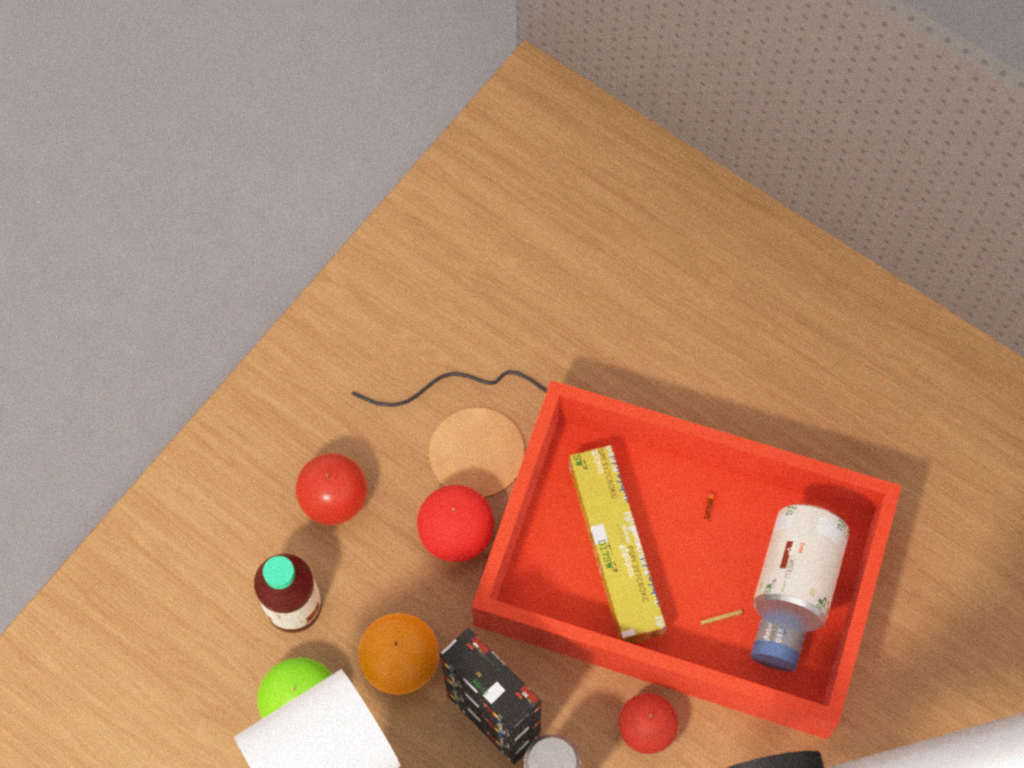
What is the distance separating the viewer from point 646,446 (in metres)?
1.96

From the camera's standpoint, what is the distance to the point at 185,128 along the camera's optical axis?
316.2cm

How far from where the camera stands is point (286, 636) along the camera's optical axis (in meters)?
1.89

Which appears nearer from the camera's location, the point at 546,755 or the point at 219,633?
the point at 546,755

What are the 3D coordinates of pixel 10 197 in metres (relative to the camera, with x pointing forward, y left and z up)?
(3.113, 0.864, 0.321)

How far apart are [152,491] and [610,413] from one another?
501 millimetres

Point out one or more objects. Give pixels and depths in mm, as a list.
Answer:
- bottle (288, 593): 1795 mm
- box (491, 695): 1677 mm

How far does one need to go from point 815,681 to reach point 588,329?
45.9 cm

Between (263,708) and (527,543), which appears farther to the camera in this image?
(527,543)

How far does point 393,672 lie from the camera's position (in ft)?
5.91

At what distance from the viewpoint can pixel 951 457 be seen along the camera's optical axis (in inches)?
76.95

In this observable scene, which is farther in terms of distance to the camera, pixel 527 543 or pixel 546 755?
pixel 527 543

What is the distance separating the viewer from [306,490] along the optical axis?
188.1 cm

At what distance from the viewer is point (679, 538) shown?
1.92 m

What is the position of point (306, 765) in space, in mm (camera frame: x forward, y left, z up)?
(1481, 169, -313)

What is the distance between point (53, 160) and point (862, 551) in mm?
1787

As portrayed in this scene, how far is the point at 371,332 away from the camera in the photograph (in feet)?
6.62

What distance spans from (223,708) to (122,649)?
4.95 inches
